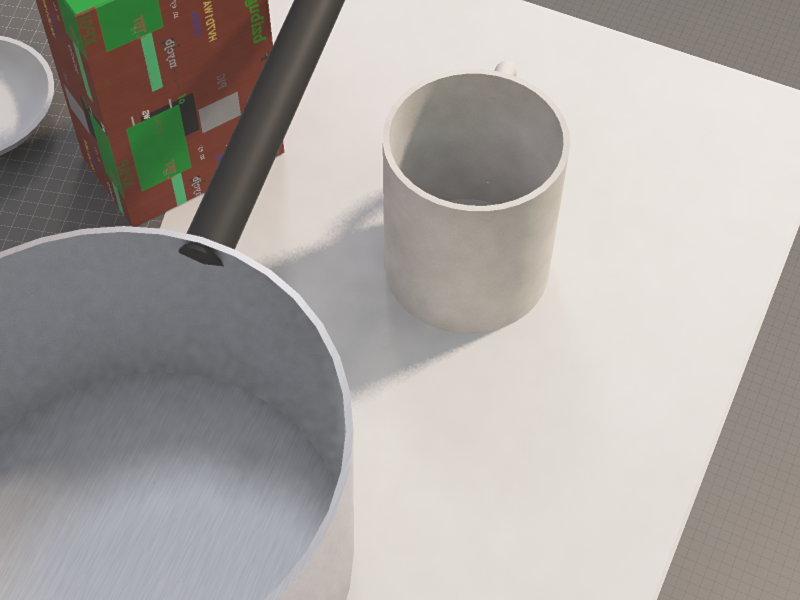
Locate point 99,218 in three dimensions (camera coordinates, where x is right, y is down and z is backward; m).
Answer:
(-0.162, -0.044, -0.715)

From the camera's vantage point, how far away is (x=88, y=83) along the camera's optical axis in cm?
62.8

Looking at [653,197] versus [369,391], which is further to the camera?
[653,197]

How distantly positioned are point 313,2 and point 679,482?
0.926 feet

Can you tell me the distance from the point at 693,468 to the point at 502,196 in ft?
0.582

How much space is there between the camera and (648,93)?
767 mm

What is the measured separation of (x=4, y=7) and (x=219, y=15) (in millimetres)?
234

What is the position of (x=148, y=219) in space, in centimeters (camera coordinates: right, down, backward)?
(-13.5, -4.3, -71.2)

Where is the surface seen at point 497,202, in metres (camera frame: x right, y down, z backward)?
(0.052, -0.052, -0.714)

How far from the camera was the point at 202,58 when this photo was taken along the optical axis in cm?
64.8

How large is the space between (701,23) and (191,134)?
1251mm

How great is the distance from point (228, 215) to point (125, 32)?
10.7cm

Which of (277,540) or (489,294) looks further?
(489,294)

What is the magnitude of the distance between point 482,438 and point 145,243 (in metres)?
0.188

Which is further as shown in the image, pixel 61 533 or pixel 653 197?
pixel 653 197

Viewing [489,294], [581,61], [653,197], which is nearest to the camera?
[489,294]

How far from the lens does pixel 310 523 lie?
610 millimetres

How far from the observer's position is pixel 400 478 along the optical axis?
628 millimetres

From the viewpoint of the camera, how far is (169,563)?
59.9 centimetres

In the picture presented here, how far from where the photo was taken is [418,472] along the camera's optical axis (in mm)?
630

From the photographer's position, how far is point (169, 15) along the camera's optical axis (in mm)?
615

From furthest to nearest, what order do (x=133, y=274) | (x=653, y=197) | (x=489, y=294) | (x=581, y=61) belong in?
(x=581, y=61), (x=653, y=197), (x=489, y=294), (x=133, y=274)

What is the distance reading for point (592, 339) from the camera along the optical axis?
0.672 m
